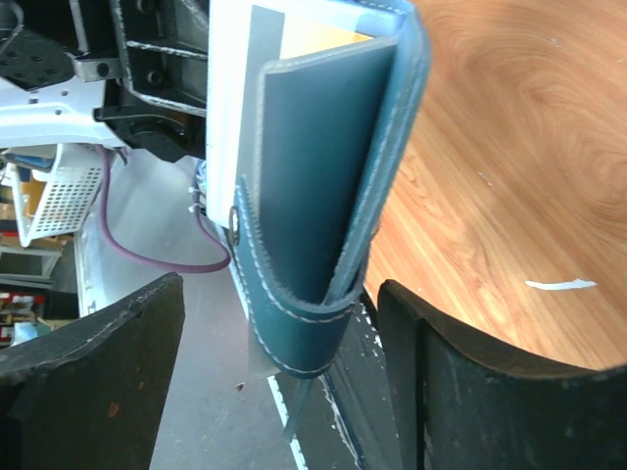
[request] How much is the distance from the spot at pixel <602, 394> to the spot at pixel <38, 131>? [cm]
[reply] 44.7
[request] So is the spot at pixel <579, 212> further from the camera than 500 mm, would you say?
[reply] No
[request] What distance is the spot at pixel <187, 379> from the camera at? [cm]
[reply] 48.6
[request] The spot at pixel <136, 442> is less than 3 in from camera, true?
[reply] No
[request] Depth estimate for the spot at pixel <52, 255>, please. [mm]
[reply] 3828
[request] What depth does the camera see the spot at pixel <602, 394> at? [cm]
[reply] 4.5
